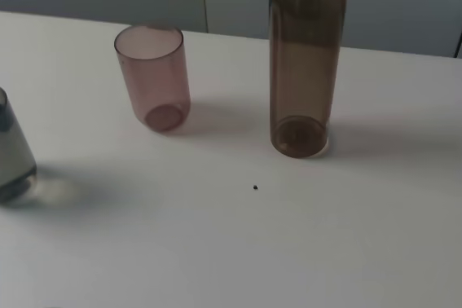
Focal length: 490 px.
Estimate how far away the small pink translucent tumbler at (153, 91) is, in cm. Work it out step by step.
Real size: about 10.5 cm
Edges: (147, 26), (158, 132)
Size in pixels = sqrt((158 - 147)^2 + (132 - 26)^2) = 107 px
Depth = focal length * real size / size in pixels = 490 * 10.5 / 107 = 48.1 cm
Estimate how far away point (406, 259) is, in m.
0.405
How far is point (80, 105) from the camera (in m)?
0.554
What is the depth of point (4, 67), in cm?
60.9
